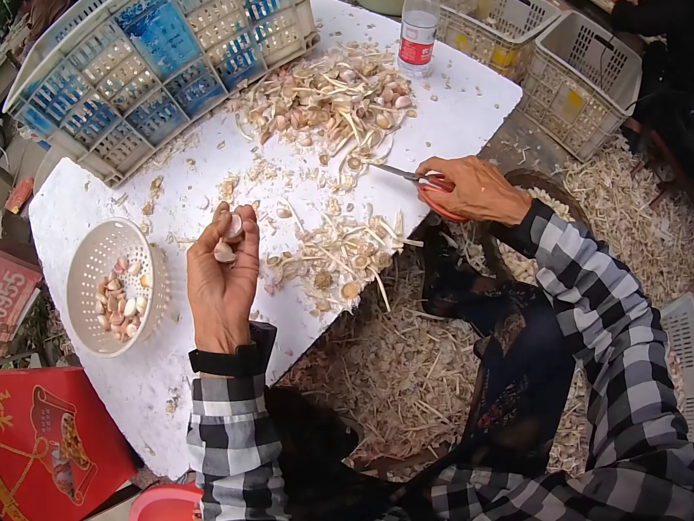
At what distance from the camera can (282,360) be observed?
392 millimetres

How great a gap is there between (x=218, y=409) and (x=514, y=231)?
0.346 m

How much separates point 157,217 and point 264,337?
30.8cm

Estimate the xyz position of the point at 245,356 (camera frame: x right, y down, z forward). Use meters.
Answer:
(-0.093, 0.088, 0.267)

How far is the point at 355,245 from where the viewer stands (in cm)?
42.7

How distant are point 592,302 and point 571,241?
0.068m

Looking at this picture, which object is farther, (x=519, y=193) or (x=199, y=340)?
(x=519, y=193)

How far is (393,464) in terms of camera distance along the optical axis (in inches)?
23.95

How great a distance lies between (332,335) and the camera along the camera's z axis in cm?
66.0

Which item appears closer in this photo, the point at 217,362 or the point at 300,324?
the point at 217,362

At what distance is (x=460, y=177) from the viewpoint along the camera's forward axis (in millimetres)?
346

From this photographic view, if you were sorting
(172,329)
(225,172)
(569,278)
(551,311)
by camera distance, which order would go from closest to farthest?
(569,278) → (551,311) → (172,329) → (225,172)

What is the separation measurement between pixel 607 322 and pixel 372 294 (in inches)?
19.92

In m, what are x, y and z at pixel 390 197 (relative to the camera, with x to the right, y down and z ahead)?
(0.065, -0.092, 0.448)

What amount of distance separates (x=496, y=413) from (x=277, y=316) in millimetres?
315

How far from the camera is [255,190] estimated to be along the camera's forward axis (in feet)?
1.503

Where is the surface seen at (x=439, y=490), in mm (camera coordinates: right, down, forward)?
(128, 318, 330)

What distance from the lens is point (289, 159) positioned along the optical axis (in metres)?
0.467

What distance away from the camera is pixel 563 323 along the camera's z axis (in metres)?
0.273

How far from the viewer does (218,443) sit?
0.227 m

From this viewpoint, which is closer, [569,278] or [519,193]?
[569,278]

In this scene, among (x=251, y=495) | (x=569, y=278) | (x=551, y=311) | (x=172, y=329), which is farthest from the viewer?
(x=172, y=329)

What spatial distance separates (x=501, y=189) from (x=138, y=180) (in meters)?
0.588
